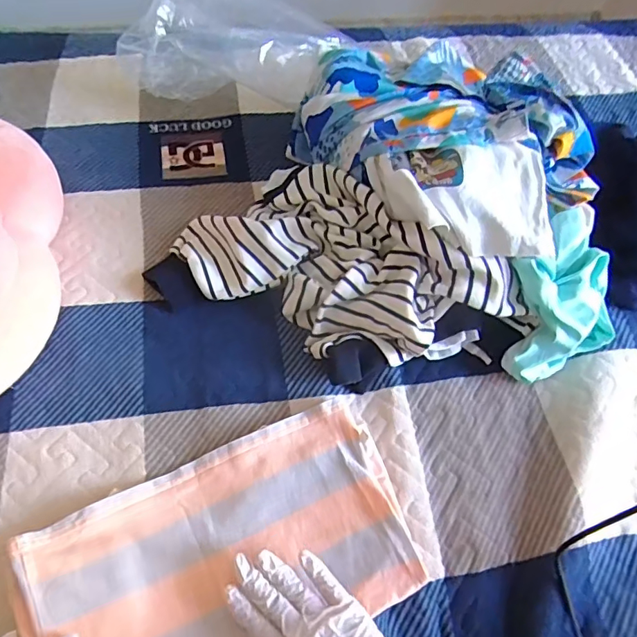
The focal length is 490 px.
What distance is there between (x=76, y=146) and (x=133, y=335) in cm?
33.5

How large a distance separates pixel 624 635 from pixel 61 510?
1.757 ft

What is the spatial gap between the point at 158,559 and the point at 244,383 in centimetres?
18.8

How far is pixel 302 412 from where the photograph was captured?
0.517 metres

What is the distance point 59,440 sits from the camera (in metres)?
0.506

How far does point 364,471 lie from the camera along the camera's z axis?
0.491 metres

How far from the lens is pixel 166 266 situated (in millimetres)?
609

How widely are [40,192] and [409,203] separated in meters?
0.444

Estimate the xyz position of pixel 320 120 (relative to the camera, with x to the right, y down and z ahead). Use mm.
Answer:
(2, -245, 608)

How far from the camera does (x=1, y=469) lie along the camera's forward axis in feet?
1.599

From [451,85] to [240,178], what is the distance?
0.994 feet

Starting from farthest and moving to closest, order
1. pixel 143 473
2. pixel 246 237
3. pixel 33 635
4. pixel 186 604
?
pixel 246 237 → pixel 143 473 → pixel 186 604 → pixel 33 635

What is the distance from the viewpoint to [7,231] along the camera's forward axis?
1.769ft

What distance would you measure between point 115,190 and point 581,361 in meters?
0.632

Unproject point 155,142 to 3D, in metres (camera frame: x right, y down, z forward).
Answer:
(-0.242, -0.260, 0.731)

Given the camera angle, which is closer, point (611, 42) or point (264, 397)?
point (264, 397)

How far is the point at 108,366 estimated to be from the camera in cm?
54.9

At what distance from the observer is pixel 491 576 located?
0.470m

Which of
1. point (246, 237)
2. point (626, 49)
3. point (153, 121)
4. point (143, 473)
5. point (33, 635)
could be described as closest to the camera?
point (33, 635)

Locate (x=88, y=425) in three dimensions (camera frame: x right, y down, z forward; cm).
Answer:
(-24.1, 11.2, 51.6)

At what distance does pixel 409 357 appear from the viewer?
0.561m

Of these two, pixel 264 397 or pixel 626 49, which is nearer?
pixel 264 397

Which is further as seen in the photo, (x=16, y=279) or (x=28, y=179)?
(x=28, y=179)
